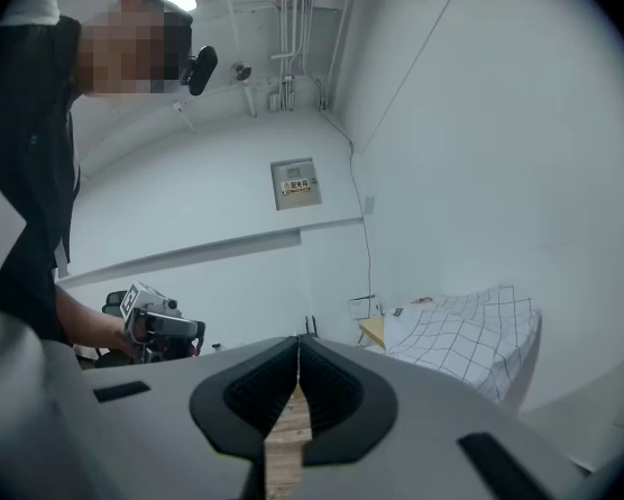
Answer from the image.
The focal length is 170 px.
1. Ranking the surface at column 390, row 160 and the surface at column 177, row 332 by distance from the camera, which comes out farther?
a. the surface at column 390, row 160
b. the surface at column 177, row 332
a
2. Could you work out the distance between the surface at column 177, row 332 and the surface at column 221, row 128?
a. 14.3 feet
b. 8.0 feet
b
3. What's the distance from my viewpoint to the surface at column 157, row 220?
a. 3.2 feet
b. 8.0 feet
c. 5.0 feet
d. 12.7 feet
c
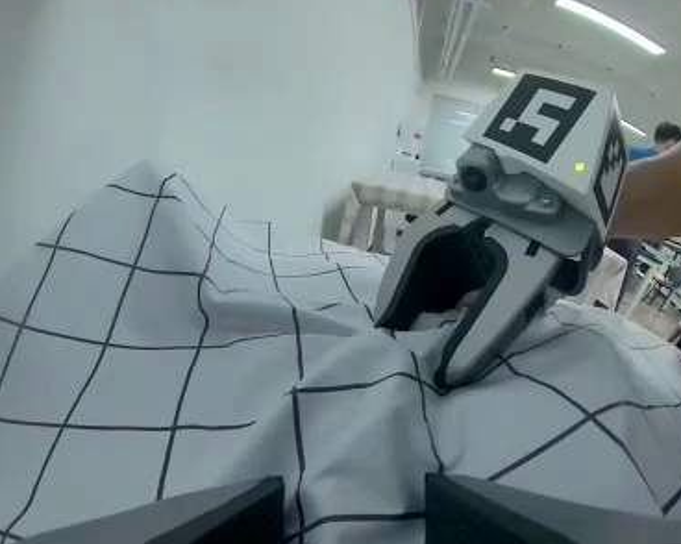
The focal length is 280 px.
4. Ranking the surface at column 469, row 269 and the surface at column 143, row 400 by distance from the camera, which comes out farther?
a. the surface at column 143, row 400
b. the surface at column 469, row 269
b
5. Could you work out the distance between the surface at column 226, row 369 and the surface at column 469, row 269?
a. 1.2 feet
b. 0.6 feet
b
6. What's the distance from my viewpoint to the surface at column 161, row 420?
a. 0.8 feet
b. 0.4 feet
b
